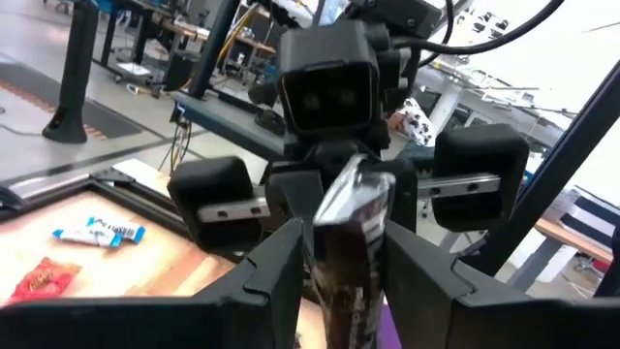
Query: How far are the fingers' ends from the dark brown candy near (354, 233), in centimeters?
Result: About 2.5 centimeters.
